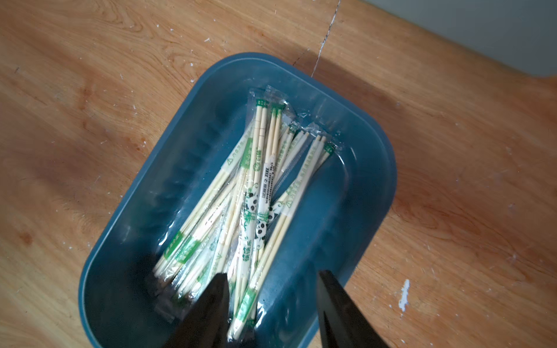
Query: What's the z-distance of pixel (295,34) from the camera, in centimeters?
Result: Around 21.6 cm.
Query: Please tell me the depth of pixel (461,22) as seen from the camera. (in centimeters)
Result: It's about 17.5 cm away.
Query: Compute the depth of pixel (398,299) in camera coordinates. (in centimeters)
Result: I'd say 19.5 cm.
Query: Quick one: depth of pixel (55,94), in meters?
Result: Its depth is about 0.233 m.
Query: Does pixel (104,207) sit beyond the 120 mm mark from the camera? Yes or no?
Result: Yes.
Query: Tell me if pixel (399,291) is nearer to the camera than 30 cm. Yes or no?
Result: Yes.
